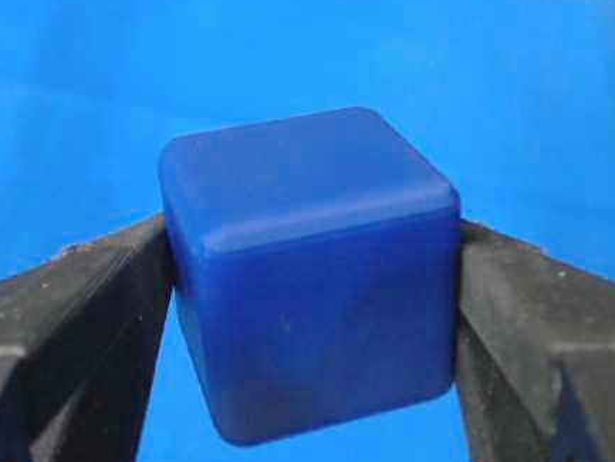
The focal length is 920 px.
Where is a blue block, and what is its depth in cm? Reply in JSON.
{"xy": [308, 266], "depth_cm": 13.3}
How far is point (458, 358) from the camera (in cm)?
13.4
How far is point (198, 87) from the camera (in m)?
0.56
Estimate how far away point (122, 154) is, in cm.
52.5
